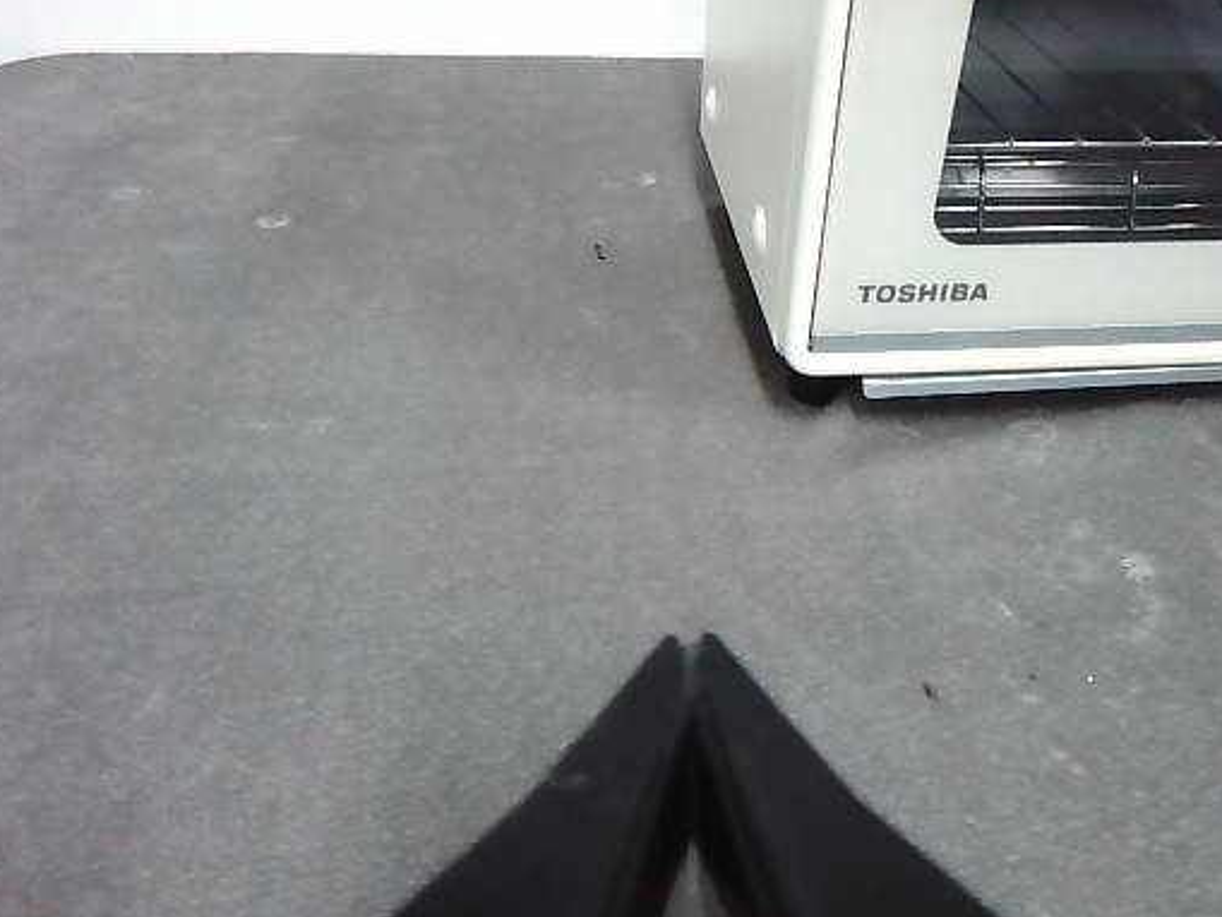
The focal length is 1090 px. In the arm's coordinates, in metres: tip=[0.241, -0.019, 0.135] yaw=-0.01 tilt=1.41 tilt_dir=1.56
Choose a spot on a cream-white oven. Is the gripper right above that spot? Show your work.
Cream-white oven: pixel (1115, 159)
Going straight down, the gripper lands: below the image
Offset right in the image ~ 0.123 m
Offset up in the image ~ 0.224 m
Image right, in the arm's axes = (cos(yaw), sin(yaw)) = (cos(-0.01), sin(-0.01)) = (1.000, -0.010)
Image up, in the arm's axes = (-sin(yaw), cos(yaw)) = (0.010, 1.000)
Move = offset right * image right + offset up * image up = 0.123 * (1.000, -0.010) + 0.224 * (0.010, 1.000) = (0.125, 0.223) m
Target = tip + move = (0.241, -0.019) + (0.125, 0.223) = (0.366, 0.204) m
Length of the move = sqrt(0.125**2 + 0.223**2) = 0.256 m
Lined up (within 0.02 m)? 0.256 >= 0.02, so no
